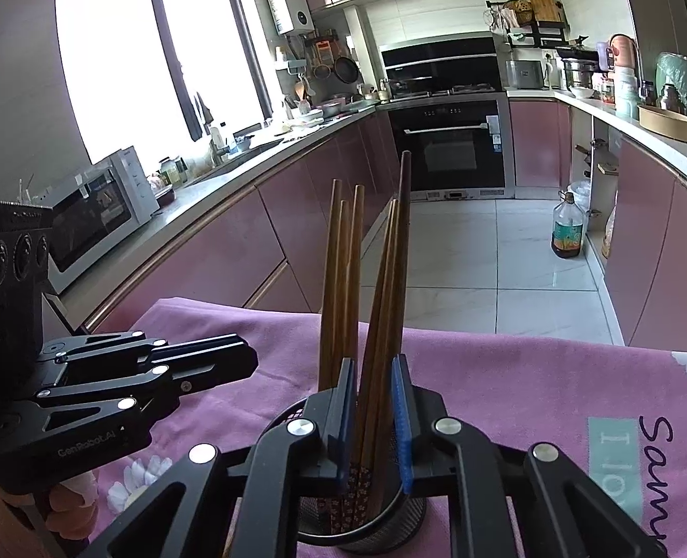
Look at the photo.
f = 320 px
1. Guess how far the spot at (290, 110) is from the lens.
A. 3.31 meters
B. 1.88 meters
B
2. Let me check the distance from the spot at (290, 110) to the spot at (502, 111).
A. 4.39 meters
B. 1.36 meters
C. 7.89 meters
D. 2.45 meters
B
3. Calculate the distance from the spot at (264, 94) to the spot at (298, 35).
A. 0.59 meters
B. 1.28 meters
A
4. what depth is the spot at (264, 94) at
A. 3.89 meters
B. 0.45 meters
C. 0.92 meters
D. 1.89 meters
D
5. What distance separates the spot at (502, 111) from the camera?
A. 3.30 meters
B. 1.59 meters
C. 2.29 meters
B
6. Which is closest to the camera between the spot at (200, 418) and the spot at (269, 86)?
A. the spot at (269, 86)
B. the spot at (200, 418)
B
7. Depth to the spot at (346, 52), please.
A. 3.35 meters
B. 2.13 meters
B
